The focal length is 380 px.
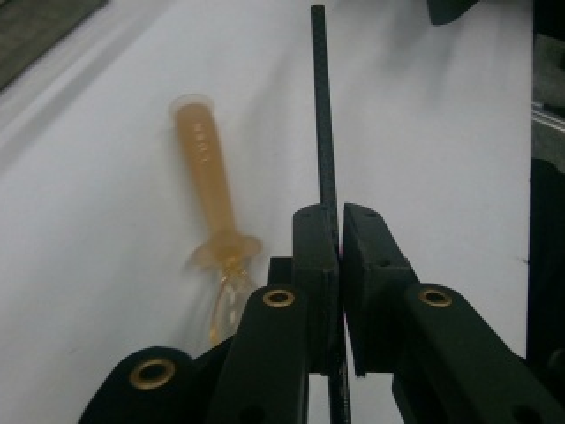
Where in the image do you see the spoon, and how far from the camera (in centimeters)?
[207,166], 16.7 centimeters

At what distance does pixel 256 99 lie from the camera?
0.678 ft

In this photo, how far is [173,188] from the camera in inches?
6.86

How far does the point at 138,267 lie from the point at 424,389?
0.12m

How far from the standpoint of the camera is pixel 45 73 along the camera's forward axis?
19.8 cm

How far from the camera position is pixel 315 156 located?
0.632 ft

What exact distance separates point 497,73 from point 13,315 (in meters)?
0.29

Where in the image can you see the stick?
[325, 133]

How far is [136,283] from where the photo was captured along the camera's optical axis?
15.2cm

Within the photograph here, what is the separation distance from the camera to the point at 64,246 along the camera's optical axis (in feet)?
0.51

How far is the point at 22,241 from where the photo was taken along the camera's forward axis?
155mm

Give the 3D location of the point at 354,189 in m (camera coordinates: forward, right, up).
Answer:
(0.185, 0.035, 0.011)

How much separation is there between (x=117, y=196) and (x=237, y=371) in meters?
0.14

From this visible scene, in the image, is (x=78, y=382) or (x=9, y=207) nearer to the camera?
(x=78, y=382)

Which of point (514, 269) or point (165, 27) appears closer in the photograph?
point (514, 269)

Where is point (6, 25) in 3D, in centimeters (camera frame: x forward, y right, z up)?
(17.5, -12.3, 8.3)

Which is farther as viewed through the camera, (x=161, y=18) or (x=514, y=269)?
(x=161, y=18)

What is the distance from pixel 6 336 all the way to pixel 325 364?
0.12 metres

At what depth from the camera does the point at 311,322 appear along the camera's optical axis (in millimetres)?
77
